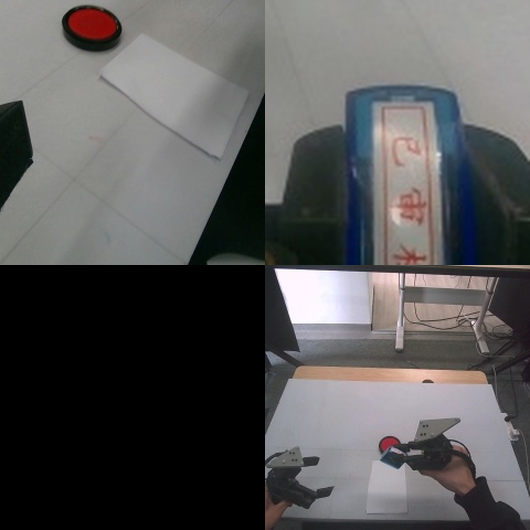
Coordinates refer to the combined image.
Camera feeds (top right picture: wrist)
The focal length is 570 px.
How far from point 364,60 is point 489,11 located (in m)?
0.102

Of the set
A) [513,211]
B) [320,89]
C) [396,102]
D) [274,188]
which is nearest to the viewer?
[513,211]

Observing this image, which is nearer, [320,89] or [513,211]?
[513,211]

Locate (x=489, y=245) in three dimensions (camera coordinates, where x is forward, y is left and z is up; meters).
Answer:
(0.083, -0.013, -0.016)

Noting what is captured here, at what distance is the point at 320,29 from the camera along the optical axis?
1.327 ft

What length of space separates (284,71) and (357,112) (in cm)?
28.9

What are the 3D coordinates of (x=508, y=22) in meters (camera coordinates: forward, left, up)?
(0.409, -0.077, 0.078)

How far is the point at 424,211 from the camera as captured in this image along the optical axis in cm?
8.9

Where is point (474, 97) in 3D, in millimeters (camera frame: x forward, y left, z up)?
(362, -47, 22)

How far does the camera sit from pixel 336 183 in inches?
3.38

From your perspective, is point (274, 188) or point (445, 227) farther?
point (274, 188)

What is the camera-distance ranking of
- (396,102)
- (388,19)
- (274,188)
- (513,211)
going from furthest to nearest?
(388,19) → (274,188) → (396,102) → (513,211)

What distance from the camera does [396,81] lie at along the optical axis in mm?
371

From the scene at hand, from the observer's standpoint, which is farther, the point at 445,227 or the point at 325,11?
the point at 325,11

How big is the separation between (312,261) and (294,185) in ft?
0.043

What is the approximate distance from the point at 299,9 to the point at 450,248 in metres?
0.360

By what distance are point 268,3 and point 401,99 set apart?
35.0 cm

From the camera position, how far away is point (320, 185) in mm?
85

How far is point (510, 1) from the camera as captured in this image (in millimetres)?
425

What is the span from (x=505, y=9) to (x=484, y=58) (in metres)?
0.056

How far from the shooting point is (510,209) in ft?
0.255

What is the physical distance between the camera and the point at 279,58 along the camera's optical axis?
0.386m

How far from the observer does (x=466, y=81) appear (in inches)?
14.60
